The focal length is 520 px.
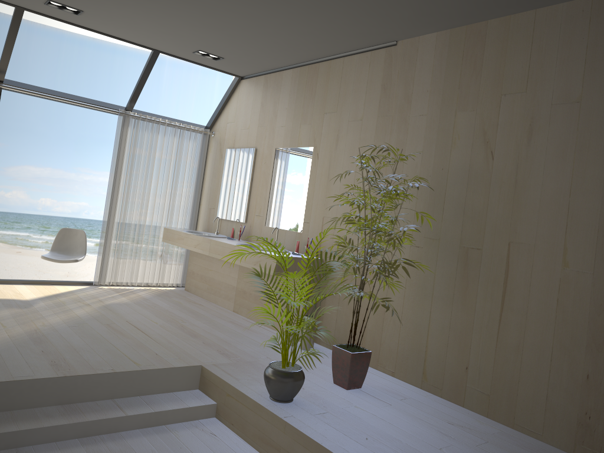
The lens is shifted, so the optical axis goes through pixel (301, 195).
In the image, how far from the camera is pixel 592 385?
9.76 feet

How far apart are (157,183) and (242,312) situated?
2.00 m

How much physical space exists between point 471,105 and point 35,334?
368 centimetres

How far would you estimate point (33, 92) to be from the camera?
5533mm

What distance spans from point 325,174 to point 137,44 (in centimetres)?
255

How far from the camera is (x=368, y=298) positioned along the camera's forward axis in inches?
159

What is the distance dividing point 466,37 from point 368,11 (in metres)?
0.77

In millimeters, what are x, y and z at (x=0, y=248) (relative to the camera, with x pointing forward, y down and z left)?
(14515, 1469, 8387)

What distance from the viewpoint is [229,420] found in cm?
336

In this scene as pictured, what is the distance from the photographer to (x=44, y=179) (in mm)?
15018

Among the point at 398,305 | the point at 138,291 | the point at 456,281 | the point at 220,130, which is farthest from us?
the point at 220,130

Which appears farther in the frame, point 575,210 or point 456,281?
point 456,281

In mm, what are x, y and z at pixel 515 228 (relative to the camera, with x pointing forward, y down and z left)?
(3456, 221, -1411)

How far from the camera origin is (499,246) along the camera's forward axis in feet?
11.6

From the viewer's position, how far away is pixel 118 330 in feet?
14.3

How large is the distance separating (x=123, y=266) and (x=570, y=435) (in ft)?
16.2

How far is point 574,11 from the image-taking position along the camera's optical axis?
3334 mm

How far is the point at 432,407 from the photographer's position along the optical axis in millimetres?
3484

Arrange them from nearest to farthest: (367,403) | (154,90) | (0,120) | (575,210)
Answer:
(575,210), (367,403), (0,120), (154,90)

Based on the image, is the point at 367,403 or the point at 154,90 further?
the point at 154,90

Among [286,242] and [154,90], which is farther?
[154,90]

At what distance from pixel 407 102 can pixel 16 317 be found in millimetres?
3702

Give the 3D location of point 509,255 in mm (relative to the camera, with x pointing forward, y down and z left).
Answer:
(3465, 402, -1376)
